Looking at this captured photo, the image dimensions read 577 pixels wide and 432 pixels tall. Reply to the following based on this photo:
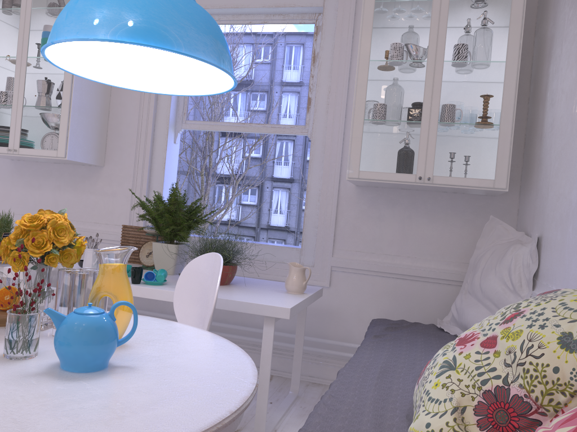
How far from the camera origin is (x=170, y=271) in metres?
2.79

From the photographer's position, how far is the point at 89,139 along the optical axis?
3383 millimetres

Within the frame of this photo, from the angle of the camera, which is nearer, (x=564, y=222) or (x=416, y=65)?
(x=564, y=222)

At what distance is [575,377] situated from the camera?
2.96ft

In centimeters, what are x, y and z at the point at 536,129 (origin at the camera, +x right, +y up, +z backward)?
(128, 45, -259)

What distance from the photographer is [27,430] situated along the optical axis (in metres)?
0.83

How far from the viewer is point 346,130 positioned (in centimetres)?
312

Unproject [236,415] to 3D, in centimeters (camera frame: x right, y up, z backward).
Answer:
(-10, -39, -98)

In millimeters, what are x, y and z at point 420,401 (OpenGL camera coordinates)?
(304, -431, -1156)

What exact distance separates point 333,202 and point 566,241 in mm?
1482

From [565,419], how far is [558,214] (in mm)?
1558

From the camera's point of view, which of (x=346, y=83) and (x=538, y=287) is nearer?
(x=538, y=287)

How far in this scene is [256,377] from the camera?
1190 millimetres

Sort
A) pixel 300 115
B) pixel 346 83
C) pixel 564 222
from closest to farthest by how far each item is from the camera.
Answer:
1. pixel 564 222
2. pixel 346 83
3. pixel 300 115

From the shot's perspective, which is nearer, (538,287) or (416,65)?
(538,287)

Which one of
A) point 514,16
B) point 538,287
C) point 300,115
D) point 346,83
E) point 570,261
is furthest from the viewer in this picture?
point 300,115

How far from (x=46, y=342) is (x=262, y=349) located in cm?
107

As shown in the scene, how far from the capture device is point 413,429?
1078mm

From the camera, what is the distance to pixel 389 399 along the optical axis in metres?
1.53

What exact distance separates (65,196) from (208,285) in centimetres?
216

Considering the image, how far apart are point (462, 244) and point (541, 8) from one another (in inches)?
54.2

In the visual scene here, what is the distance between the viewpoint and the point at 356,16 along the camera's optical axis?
3.11 meters

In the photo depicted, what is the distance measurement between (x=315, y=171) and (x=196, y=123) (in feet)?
3.17
